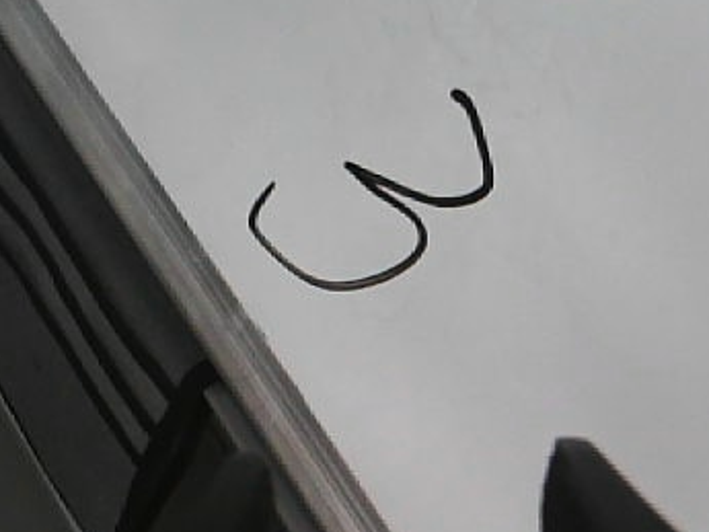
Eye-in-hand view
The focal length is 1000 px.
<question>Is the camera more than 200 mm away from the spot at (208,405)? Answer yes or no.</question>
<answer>Yes</answer>
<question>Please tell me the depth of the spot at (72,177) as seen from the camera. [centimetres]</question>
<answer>Maybe 48.8 cm.</answer>
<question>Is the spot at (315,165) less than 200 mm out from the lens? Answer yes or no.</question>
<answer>No</answer>
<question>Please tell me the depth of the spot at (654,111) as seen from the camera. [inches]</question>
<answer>The spot at (654,111) sits about 10.7 in away.</answer>
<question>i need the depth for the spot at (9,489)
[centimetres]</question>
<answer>Approximately 114.5 cm.</answer>
